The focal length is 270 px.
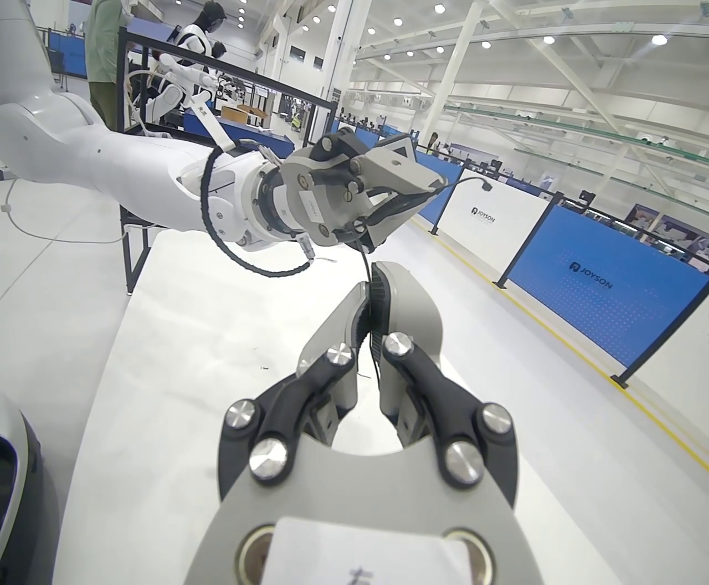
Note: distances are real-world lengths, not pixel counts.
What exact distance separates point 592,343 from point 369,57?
7.048 m

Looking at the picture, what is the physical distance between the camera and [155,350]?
0.380 m

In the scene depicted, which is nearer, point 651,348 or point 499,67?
point 651,348

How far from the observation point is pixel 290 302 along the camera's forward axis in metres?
0.591

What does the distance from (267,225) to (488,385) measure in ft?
6.329

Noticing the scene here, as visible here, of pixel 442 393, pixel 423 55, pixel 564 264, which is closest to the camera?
pixel 442 393

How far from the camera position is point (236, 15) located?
17.031 ft

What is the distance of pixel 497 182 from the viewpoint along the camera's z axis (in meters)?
3.548

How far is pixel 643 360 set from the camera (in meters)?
2.110

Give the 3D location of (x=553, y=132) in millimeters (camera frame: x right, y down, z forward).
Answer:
(3500, -2781, 4703)

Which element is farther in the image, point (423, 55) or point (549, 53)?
point (423, 55)

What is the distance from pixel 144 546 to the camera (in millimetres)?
212

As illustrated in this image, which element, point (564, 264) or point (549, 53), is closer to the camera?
point (564, 264)

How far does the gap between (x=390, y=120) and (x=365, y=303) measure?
7.189 m

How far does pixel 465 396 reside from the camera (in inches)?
2.97

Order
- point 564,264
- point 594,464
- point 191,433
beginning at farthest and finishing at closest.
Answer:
1. point 564,264
2. point 594,464
3. point 191,433

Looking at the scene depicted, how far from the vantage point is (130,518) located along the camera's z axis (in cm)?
22.4

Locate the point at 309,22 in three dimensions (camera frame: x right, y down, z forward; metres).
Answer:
(-1.148, -5.623, 5.334)

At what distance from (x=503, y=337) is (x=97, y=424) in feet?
8.686

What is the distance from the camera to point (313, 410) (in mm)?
75

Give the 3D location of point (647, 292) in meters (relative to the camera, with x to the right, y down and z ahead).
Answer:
(2.401, 0.068, 2.125)

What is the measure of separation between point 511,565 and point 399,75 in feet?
24.716

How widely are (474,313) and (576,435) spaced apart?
3.966 feet
